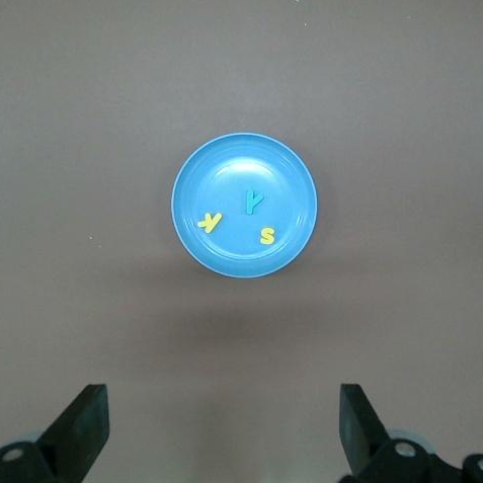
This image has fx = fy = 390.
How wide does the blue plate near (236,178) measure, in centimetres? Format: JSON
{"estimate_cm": 19.9}
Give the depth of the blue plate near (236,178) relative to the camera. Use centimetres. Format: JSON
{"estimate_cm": 54.7}
